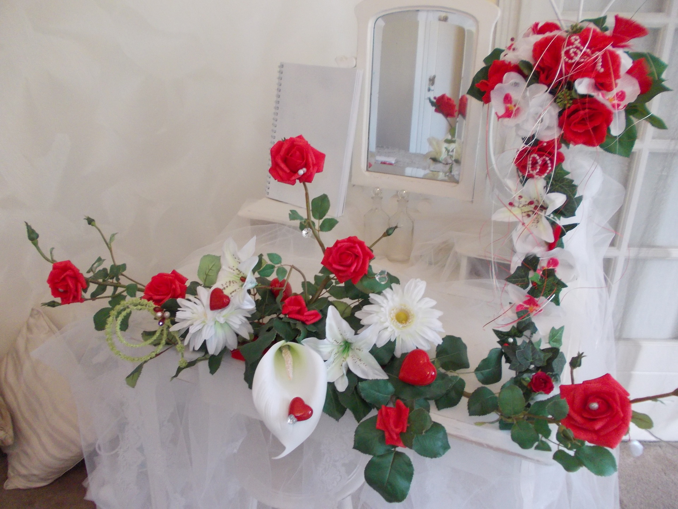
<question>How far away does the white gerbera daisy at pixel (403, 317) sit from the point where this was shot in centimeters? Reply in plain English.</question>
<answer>The white gerbera daisy at pixel (403, 317) sits 69.6 centimeters from the camera.</answer>
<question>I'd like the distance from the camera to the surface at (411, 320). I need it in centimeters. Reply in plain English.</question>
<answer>In camera coordinates, the surface at (411, 320) has a depth of 68.8 centimeters.</answer>
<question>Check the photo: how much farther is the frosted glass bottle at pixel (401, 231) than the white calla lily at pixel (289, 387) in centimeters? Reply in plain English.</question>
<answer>From the viewpoint, the frosted glass bottle at pixel (401, 231) is farther than the white calla lily at pixel (289, 387) by approximately 33.1 centimeters.</answer>
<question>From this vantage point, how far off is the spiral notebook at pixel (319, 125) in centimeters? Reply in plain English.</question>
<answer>In this image, the depth of the spiral notebook at pixel (319, 125) is roughly 102.1 centimeters.</answer>
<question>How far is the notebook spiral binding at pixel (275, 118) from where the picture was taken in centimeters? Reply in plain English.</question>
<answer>Along the camera's viewing axis, the notebook spiral binding at pixel (275, 118) is 108.1 centimeters out.</answer>
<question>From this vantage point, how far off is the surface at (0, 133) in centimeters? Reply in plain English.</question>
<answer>The camera is separated from the surface at (0, 133) by 116.9 centimeters.</answer>
